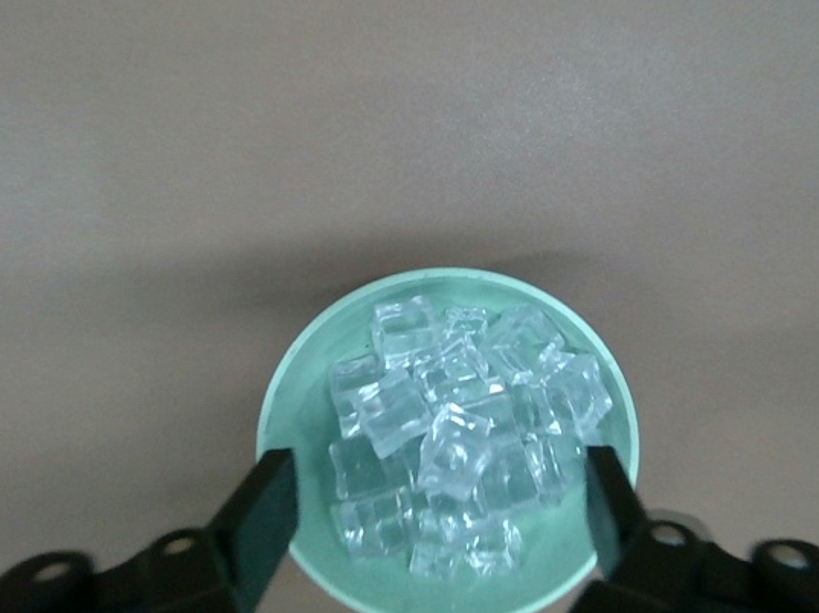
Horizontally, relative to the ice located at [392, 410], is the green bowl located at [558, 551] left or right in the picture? Right
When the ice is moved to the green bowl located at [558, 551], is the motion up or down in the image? Down
